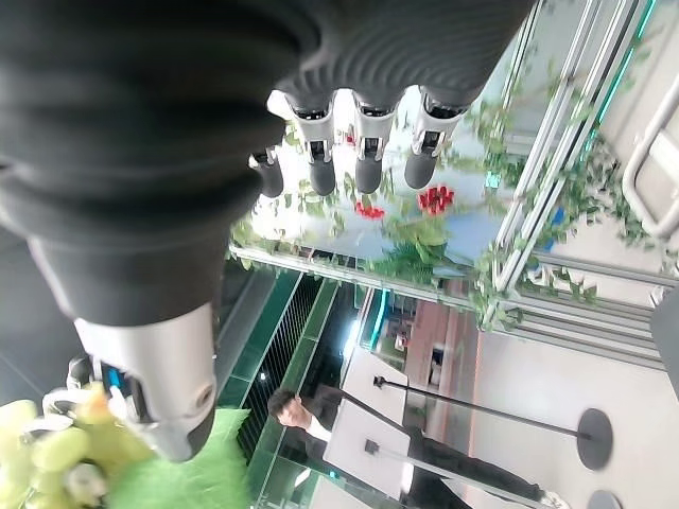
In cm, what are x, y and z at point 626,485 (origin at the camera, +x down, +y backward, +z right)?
(77.8, -119.6, 109.9)

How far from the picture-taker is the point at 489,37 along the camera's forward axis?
0.074m

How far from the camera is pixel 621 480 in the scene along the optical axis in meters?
1.221

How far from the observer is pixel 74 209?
0.054m

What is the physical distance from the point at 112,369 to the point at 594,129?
930mm

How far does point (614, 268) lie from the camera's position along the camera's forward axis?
1.108 metres

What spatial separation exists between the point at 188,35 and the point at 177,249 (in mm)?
35

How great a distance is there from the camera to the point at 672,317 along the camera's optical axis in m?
0.618

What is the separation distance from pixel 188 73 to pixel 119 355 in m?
0.061

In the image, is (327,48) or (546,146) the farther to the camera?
(546,146)

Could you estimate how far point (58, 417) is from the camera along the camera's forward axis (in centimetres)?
19.4

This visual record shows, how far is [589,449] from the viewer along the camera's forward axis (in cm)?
143.9

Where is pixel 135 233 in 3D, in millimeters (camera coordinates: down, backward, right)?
(-6, -58, -32)

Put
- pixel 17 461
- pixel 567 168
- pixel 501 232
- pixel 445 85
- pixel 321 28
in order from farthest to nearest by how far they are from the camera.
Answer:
pixel 501 232
pixel 567 168
pixel 17 461
pixel 445 85
pixel 321 28

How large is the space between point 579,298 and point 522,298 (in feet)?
0.642

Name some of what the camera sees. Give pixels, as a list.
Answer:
- round floor stand (589, 439)
- person (309, 419)

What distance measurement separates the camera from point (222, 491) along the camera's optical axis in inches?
7.66

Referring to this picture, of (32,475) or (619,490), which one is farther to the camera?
(619,490)
